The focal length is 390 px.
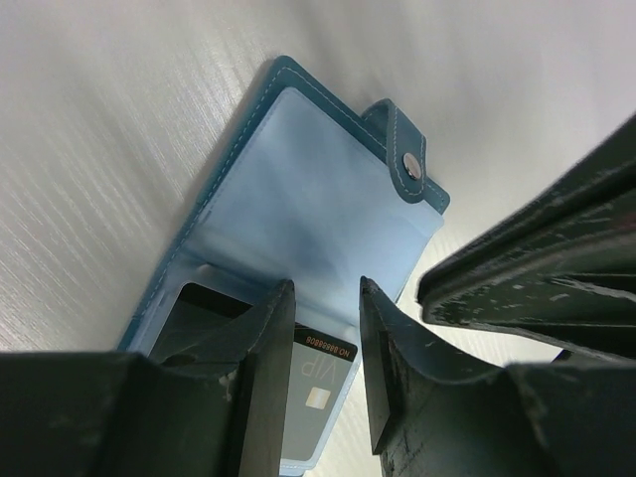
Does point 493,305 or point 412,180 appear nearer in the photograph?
point 493,305

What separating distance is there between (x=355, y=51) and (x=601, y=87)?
0.608ft

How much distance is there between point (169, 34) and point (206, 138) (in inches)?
1.26

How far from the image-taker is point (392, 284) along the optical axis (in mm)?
173

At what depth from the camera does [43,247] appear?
0.112 meters

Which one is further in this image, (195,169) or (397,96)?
(397,96)

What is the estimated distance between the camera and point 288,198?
13.8 cm

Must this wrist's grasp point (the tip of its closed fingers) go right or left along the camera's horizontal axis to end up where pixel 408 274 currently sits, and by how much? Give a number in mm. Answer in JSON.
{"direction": "right", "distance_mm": 38}

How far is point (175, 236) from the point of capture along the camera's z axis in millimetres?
131

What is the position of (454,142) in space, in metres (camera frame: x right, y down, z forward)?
(0.063, -0.046, 0.186)

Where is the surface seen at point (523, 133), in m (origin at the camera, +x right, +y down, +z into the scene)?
(0.109, -0.058, 0.210)

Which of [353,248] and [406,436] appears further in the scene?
[353,248]

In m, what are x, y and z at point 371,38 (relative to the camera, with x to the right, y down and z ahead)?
(0.019, -0.078, 0.150)

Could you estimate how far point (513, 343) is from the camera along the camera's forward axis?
254 mm

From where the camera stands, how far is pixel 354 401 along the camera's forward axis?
192 millimetres

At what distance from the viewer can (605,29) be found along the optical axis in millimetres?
226

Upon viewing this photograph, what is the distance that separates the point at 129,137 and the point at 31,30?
0.111 ft

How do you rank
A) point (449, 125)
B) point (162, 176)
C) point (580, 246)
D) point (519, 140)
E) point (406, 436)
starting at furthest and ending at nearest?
point (519, 140), point (449, 125), point (162, 176), point (580, 246), point (406, 436)

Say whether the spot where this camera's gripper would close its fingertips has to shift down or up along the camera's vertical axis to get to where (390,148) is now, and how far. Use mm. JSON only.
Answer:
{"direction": "up", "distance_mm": 49}

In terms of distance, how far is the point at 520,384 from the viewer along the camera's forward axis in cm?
3.2

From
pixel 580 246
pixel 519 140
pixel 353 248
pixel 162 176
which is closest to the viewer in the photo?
pixel 580 246

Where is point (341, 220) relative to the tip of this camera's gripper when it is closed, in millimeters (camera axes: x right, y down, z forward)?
(6, -26, 1)

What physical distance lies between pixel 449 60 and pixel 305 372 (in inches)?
5.93

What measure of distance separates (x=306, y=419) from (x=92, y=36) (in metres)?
0.162

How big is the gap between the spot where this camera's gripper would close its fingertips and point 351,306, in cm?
2.1

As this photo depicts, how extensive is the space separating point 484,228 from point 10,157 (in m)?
0.204

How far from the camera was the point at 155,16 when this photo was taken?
113mm
